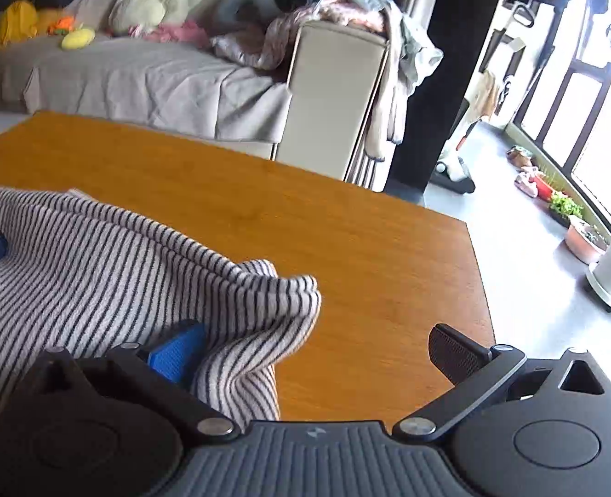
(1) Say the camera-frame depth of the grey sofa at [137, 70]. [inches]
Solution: Around 35.0 in.
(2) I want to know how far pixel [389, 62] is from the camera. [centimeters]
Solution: Maybe 79.7 cm.
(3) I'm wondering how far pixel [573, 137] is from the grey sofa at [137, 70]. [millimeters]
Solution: Somewhere around 3093 mm.
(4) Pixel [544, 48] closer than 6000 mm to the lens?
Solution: Yep.
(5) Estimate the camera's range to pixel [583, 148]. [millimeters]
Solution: Somewhere near 1978 mm.
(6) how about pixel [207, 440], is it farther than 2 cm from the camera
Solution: Yep.
